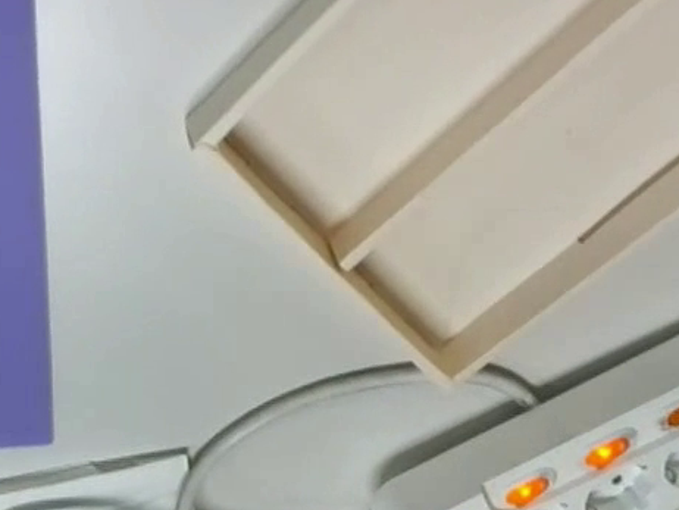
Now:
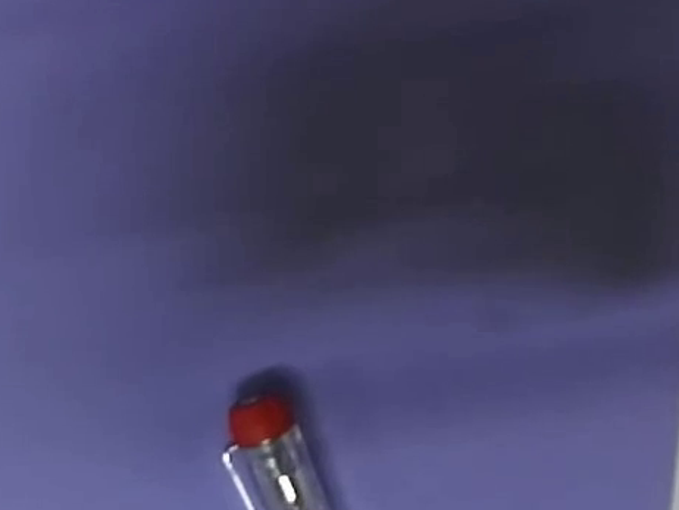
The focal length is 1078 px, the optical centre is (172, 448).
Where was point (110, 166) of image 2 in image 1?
out of view
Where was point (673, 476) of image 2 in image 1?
[32, 10]
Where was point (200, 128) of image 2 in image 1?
out of view
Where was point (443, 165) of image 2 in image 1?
out of view
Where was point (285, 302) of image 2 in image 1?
out of view
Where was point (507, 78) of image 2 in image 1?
out of view
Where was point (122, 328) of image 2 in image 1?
out of view
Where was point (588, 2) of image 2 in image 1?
out of view
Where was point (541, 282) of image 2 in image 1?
out of view
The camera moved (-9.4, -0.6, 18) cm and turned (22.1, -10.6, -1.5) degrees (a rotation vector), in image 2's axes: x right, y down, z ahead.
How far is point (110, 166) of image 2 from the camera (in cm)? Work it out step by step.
Match in image 1: out of view, so can't triangulate
Estimated depth: about 24.7 cm
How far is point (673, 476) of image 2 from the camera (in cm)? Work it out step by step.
Match in image 1: (32, 10)
Lens distortion: small
Corrected for the turn = (32, 10) rotated by (-22.1, 10.6, 1.5) degrees = (243, 449)
Disparity in x = 243 - 673 = -430 px
Pixels from centre = 243 - 172 = 71 px
Depth = (focal length * move right - pixels from centre * move ahead) / disparity = (1078 * (-9.4) - 71 * 18) / (-430) = (-10133.2 - 1278) / (-430) = -11411.2 / (-430) = 26.5 cm
